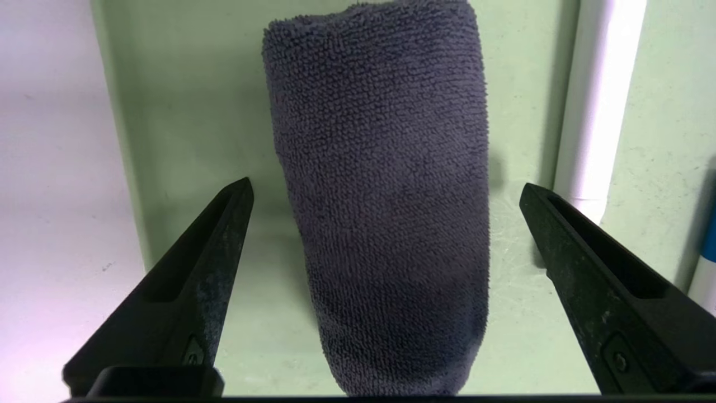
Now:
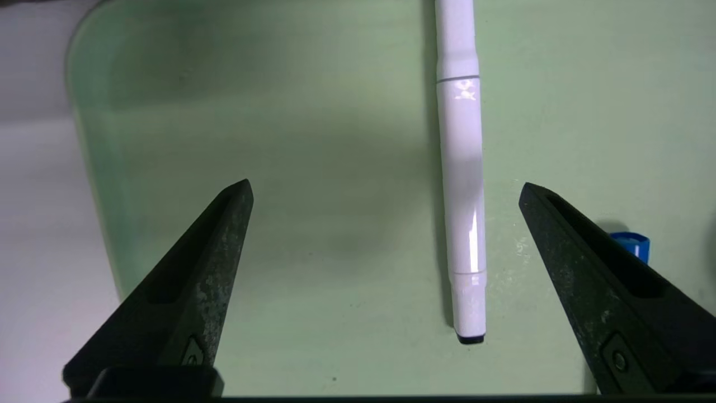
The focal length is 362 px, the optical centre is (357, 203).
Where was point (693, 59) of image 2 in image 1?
out of view
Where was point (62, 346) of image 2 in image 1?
[37, 277]
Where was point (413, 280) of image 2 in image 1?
[506, 209]
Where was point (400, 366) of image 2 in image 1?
hidden
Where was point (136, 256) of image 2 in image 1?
[152, 155]
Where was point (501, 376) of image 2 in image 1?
hidden
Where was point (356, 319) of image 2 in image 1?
hidden
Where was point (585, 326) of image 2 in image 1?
on the gripper
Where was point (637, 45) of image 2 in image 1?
out of view
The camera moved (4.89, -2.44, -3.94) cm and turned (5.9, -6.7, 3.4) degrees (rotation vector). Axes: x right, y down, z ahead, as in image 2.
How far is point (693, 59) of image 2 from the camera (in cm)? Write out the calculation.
Same point in image 1: out of view, so can't triangulate
Estimated depth ~ 15.5 cm
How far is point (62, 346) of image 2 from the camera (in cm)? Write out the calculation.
Same point in image 1: (37, 277)
Lens distortion: small
Corrected for the turn = (37, 277) rotated by (-5.9, 6.7, -3.4) degrees = (104, 325)
Disparity in x = 104 - 62 = 42 px
Pixels from centre = 104 - 357 = -253 px
Depth = (focal length * move right - pixels from centre * move ahead) / disparity = (362 * 4.89 - (-253) * (-3.94)) / 42 = (1770.18 - 996.82) / 42 = 773.36 / 42 = 18.4 cm
